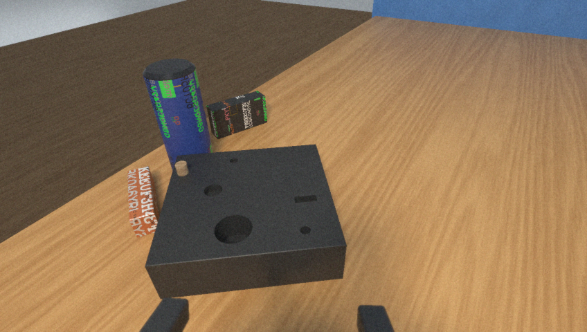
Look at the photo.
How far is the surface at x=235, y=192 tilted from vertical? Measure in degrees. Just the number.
90
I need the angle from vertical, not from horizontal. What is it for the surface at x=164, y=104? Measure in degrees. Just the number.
0
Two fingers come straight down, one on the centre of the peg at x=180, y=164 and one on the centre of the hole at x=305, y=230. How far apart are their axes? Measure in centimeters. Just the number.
15
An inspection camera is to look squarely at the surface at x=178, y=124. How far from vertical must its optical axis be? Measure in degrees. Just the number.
90
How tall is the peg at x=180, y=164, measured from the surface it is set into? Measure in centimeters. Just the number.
1
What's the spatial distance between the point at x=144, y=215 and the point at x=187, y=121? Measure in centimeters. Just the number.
11
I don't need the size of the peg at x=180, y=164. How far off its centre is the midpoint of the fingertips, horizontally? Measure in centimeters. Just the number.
24
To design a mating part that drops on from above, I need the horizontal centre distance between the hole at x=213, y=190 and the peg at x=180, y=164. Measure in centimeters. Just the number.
5
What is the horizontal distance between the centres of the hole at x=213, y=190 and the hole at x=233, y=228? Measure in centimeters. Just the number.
6
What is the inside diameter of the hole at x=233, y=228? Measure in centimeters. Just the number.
3
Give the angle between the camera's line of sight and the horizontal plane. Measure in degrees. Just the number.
37
